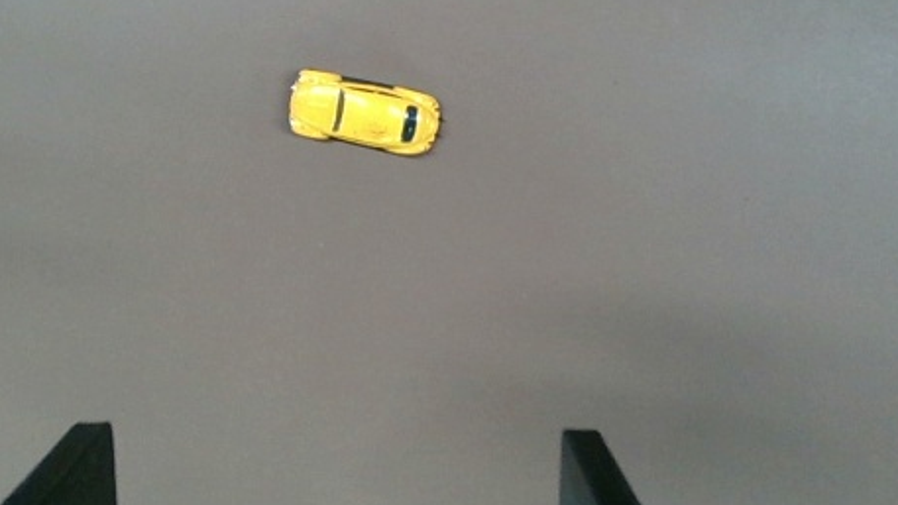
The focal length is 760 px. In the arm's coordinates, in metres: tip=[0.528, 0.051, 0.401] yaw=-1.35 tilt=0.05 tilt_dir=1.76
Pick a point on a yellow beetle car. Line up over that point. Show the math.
Yellow beetle car: pixel (386, 116)
Where the gripper would land: (399, 185)
Error right in the image: about -0.006 m
Error up in the image: about 0.054 m
Image right, in the arm's axes = (cos(yaw), sin(yaw)) = (cos(-1.35), sin(-1.35)) = (0.219, -0.976)
Image up, in the arm's axes = (-sin(yaw), cos(yaw)) = (0.976, 0.219)
Move = error right * image right + error up * image up = -0.006 * (0.219, -0.976) + 0.054 * (0.976, 0.219) = (0.051, 0.018) m
Target = tip + move = (0.528, 0.051) + (0.051, 0.018) = (0.579, 0.069) m
Distance to move = sqrt(0.051^2 + 0.018^2) = 0.054 m
Lined up already (within 0.02 m)? 0.054 >= 0.02, so no
